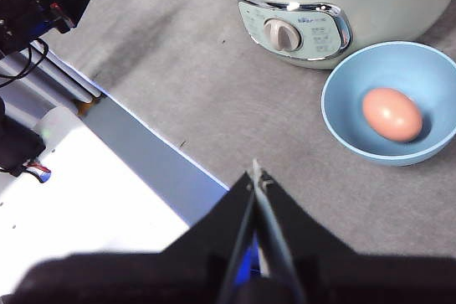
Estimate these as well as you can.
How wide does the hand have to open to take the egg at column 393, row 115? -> ~1.6 in
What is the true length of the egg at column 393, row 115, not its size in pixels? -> ~2.3 in
